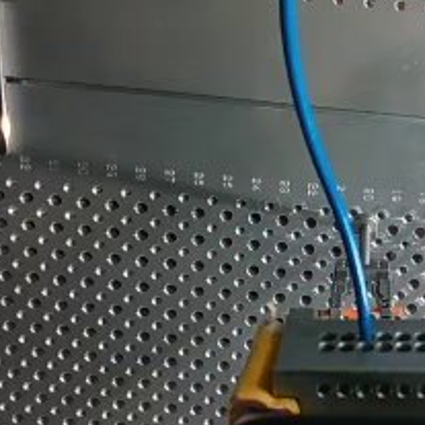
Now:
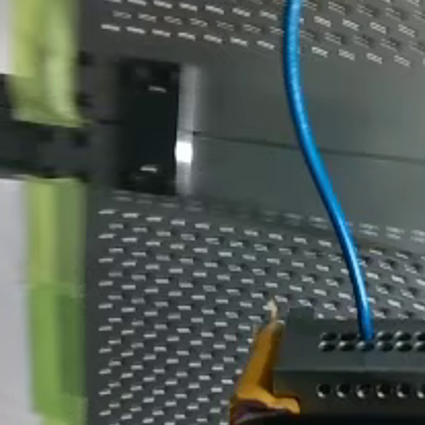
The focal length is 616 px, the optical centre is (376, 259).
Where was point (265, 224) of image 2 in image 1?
[111, 180]
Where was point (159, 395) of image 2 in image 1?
[9, 378]
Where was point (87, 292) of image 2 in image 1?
out of view
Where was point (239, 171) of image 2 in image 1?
[74, 121]
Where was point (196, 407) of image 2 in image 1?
[54, 387]
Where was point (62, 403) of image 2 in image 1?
out of view
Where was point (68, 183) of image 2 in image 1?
out of view
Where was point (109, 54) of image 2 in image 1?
out of view
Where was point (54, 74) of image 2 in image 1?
out of view
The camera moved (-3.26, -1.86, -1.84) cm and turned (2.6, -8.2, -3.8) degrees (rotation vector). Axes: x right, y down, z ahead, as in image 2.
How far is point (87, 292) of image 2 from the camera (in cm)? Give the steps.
In image 1: out of view, so can't triangulate
Depth by eye ≈ 51.5 cm
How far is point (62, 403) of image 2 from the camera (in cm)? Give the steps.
In image 1: out of view, so can't triangulate
Depth by eye ≈ 54.7 cm
